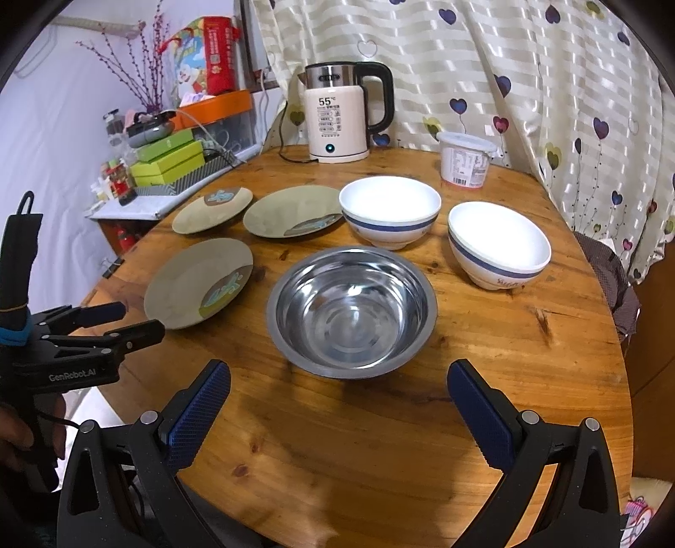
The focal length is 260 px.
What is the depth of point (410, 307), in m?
0.206
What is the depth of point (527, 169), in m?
0.517
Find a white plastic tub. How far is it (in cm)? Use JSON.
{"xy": [465, 154], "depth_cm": 36.3}
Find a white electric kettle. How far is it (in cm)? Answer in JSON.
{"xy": [336, 98], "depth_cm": 42.9}
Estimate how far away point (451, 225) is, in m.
0.219
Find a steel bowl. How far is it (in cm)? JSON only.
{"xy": [350, 312], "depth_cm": 23.1}
